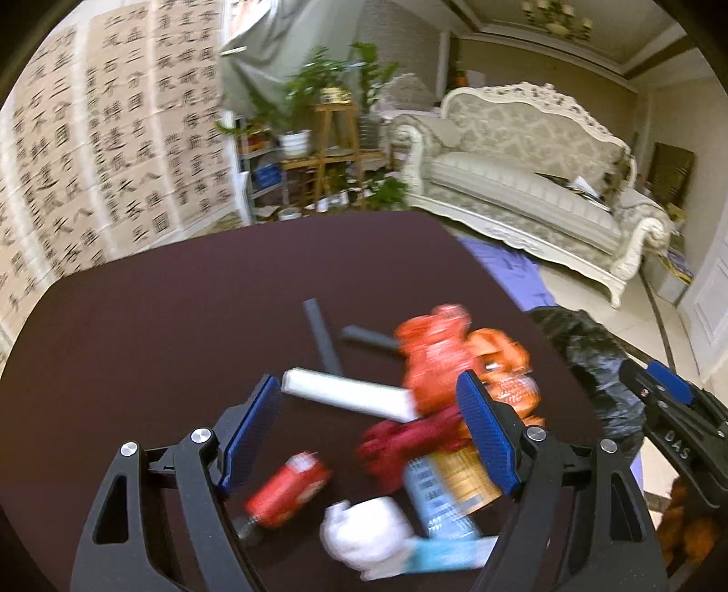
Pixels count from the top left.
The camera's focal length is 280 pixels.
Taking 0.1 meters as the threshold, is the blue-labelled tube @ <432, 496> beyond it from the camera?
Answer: yes
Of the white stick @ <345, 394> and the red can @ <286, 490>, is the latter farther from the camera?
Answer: no
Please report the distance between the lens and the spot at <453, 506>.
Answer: 12.7 centimeters
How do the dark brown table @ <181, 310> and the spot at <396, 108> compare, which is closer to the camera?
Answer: the dark brown table @ <181, 310>
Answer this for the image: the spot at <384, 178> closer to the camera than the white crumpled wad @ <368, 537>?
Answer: no
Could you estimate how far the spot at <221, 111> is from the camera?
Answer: 81.3 centimeters
